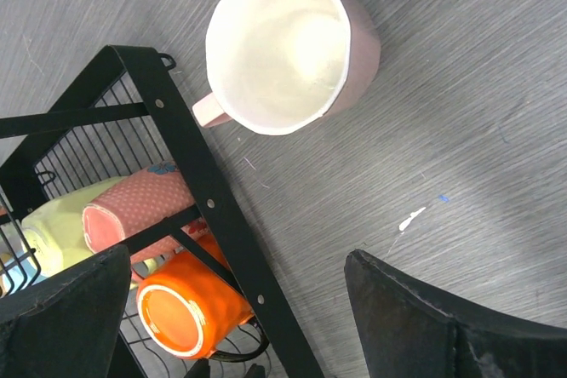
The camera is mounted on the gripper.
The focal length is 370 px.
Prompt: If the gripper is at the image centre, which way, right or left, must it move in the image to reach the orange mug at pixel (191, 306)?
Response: Left.

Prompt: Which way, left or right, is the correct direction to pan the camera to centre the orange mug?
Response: Left.

